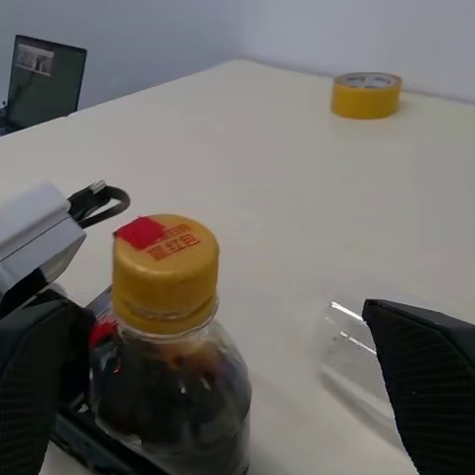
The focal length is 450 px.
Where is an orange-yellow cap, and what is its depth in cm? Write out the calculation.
Location: (166, 253)
Edges: (163, 334), (167, 215)
Size in pixels = sqrt((167 - 163)**2 + (334 - 215)**2) = 119 px
Physical size ~ 3.3 cm
Depth = focal length * physical size / size in pixels = 450 * 3.3 / 119 = 12.5 cm
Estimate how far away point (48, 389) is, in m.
0.087
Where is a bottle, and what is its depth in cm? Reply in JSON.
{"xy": [171, 385], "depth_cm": 13.1}
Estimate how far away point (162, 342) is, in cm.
12.5
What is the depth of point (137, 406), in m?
0.134
